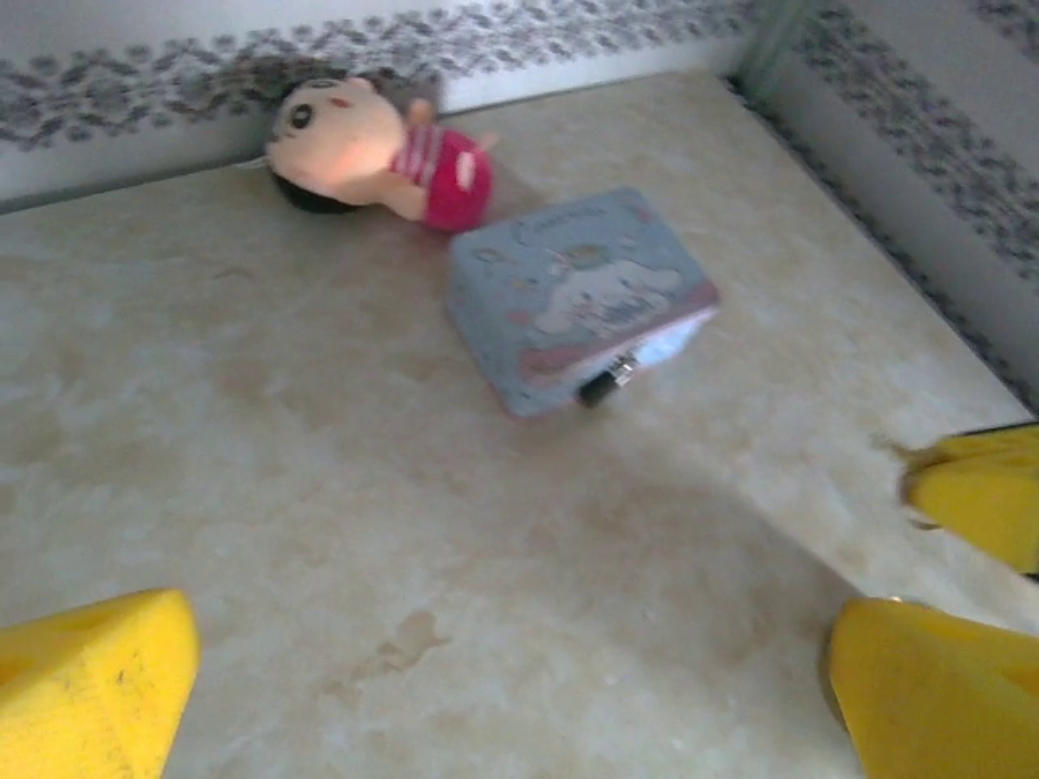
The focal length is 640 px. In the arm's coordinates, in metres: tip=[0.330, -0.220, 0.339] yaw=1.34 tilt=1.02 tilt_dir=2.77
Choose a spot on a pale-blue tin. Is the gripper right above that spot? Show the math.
Pale-blue tin: at (570, 301)
Where the gripper would land: (386, 740)
Offset right in the picture: about 0.096 m
Offset up in the picture: about 0.272 m
Picture right, in the arm's axes = (cos(yaw), sin(yaw)) = (cos(1.34), sin(1.34)) = (0.229, 0.973)
Picture up, in the arm's axes = (-sin(yaw), cos(yaw)) = (-0.973, 0.229)
Move = offset right * picture right + offset up * picture up = 0.096 * (0.229, 0.973) + 0.272 * (-0.973, 0.229) = (-0.243, 0.156) m
Target = tip + move = (0.330, -0.220) + (-0.243, 0.156) = (0.087, -0.064) m
Length of the move = sqrt((-0.243)^2 + 0.156^2) = 0.289 m
Lined up (within 0.02 m)? 0.289 >= 0.02, so no
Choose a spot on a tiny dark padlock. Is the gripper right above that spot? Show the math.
Tiny dark padlock: at (604, 385)
Where the gripper would land: (386, 740)
Offset right in the picture: about 0.134 m
Offset up in the picture: about 0.232 m
Picture right, in the arm's axes = (cos(yaw), sin(yaw)) = (cos(1.34), sin(1.34)) = (0.229, 0.973)
Picture up, in the arm's axes = (-sin(yaw), cos(yaw)) = (-0.973, 0.229)
Move = offset right * picture right + offset up * picture up = 0.134 * (0.229, 0.973) + 0.232 * (-0.973, 0.229) = (-0.195, 0.184) m
Target = tip + move = (0.330, -0.220) + (-0.195, 0.184) = (0.135, -0.036) m
Length of the move = sqrt((-0.195)^2 + 0.184^2) = 0.268 m
Lined up (within 0.02 m)? 0.268 >= 0.02, so no
